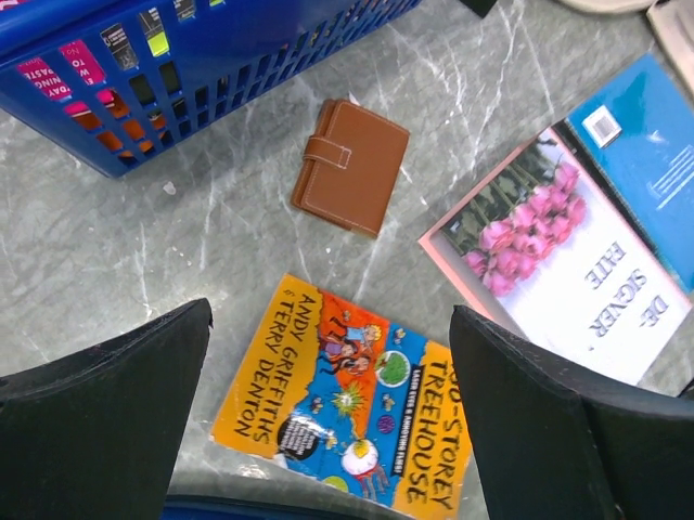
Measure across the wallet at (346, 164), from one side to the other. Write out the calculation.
Actual span ≈ 8.2 cm
Edge pixels: (304, 150), (395, 181)
Span in the image = sqrt((395 - 304)^2 + (181 - 150)^2) = 96 px
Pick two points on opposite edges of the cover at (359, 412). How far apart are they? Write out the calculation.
Actual span ≈ 12.9 cm
Edge pixels: (328, 484), (398, 325)
Span in the image = sqrt((398 - 328)^2 + (484 - 325)^2) = 174 px
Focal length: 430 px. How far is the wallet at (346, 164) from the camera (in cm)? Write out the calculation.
Depth = focal length * actual span / span in the image = 430 * 8.2 / 96 = 36.7 cm
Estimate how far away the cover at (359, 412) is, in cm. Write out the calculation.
Depth = focal length * actual span / span in the image = 430 * 12.9 / 174 = 31.9 cm
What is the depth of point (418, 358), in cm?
34.2
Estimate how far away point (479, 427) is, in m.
0.115
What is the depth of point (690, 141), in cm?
44.6
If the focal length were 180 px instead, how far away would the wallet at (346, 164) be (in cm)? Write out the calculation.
Depth = focal length * actual span / span in the image = 180 * 8.2 / 96 = 15.4 cm
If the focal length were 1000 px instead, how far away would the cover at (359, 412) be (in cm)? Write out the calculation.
Depth = focal length * actual span / span in the image = 1000 * 12.9 / 174 = 74.1 cm
